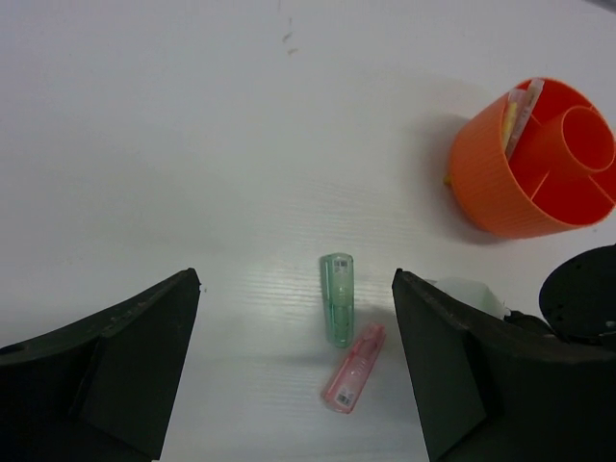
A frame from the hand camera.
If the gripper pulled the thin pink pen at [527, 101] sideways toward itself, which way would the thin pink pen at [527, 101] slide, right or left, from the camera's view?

left

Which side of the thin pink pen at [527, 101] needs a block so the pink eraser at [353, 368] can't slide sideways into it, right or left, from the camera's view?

left

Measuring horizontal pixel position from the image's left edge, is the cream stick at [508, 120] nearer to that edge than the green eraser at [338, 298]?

no

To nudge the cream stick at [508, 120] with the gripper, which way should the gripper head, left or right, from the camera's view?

right

